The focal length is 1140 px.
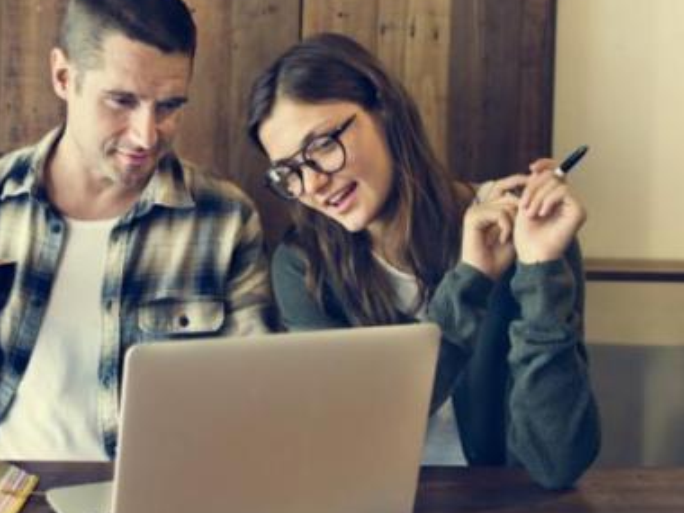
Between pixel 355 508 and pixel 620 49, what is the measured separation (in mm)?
1404

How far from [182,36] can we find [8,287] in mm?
697

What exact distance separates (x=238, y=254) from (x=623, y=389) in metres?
0.88

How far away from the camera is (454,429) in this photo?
1864 mm

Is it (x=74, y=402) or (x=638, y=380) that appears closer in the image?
(x=74, y=402)

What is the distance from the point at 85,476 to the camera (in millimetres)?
1332

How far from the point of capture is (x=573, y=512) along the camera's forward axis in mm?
1262

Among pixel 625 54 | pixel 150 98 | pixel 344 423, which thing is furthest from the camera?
pixel 625 54

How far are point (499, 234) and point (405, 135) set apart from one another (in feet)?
0.99

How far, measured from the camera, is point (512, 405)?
1.46m

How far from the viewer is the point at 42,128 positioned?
211cm

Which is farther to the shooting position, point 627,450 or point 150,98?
point 627,450

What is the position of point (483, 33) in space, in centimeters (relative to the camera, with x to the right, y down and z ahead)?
(26, -41, 213)

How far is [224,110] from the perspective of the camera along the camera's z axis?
2123 millimetres

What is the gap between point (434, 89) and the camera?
2131 mm

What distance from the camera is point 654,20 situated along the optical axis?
2.26 m

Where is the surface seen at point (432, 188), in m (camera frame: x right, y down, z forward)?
(0.15, -0.11, 1.89)

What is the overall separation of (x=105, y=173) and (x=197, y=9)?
40 centimetres

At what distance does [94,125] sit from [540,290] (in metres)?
0.80

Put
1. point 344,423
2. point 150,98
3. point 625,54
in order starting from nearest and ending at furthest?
1. point 344,423
2. point 150,98
3. point 625,54

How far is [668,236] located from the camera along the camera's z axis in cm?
231

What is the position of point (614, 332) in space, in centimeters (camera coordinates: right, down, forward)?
(56, 16, 235)

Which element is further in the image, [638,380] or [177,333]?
[638,380]
